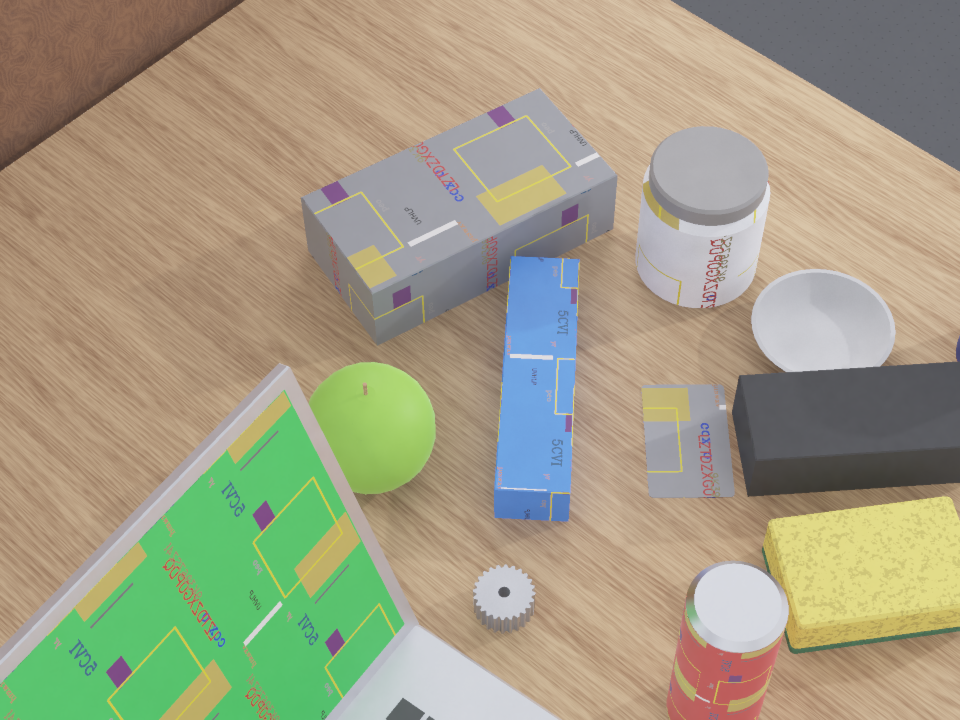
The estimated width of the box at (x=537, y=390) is 5 cm.
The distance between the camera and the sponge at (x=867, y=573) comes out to 101 cm.
